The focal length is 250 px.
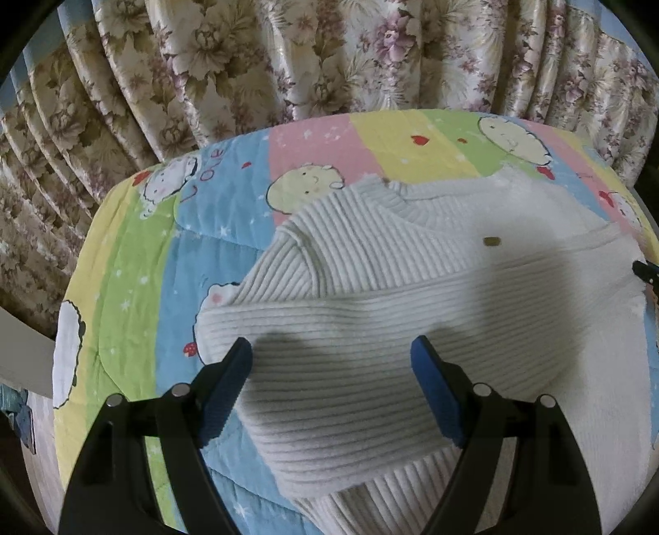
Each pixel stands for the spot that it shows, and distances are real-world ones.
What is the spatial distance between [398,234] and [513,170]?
0.166 m

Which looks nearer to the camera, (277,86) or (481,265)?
(481,265)

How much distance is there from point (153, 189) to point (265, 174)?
0.588 ft

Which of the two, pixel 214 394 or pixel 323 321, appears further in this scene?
pixel 323 321

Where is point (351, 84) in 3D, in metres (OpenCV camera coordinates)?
(0.052, -0.448, 0.490)

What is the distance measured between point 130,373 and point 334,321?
0.597ft

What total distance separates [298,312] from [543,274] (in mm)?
200

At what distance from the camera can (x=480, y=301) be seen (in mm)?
153

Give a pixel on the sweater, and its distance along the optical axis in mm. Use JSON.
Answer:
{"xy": [412, 288], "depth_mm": 165}

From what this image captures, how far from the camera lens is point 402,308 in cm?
15.6

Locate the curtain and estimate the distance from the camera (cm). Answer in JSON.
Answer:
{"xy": [288, 62], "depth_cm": 37.0}

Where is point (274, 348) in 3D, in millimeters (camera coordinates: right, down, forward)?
(-31, 44, 135)

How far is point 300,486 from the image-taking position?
99 mm

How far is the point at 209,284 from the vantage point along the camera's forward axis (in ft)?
0.629

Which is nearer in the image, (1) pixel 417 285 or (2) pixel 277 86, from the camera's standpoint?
(1) pixel 417 285

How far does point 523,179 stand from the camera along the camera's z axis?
7.86 inches

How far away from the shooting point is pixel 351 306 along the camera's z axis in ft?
0.515

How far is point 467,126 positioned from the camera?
29.7cm

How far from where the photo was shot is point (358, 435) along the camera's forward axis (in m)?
0.111
